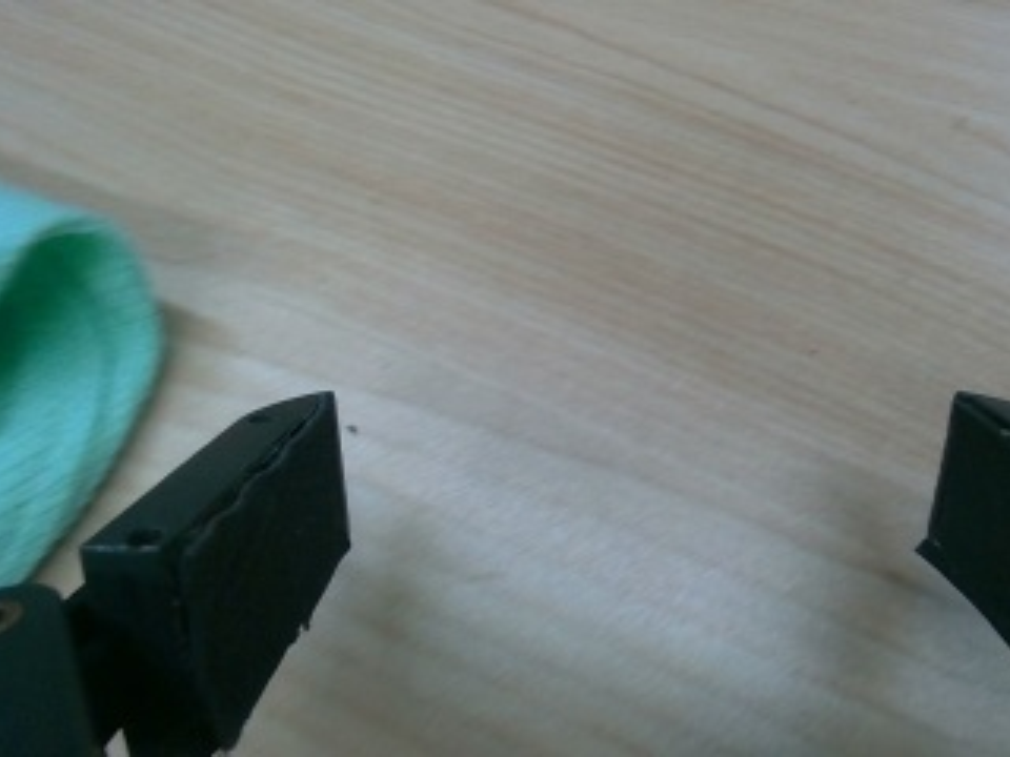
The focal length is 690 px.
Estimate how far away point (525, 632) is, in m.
0.102
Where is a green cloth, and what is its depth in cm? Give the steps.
Position in the image: (36, 313)
Endpoints: (36, 200), (36, 566)
Size in the image = 566 - 200 = 366 px
Physical size ≈ 5.7 cm
Distance = focal length · physical size / size in the image = 690 · 5.7 / 366 = 10.7 cm
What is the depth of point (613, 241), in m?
0.130
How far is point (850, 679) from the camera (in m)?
0.099
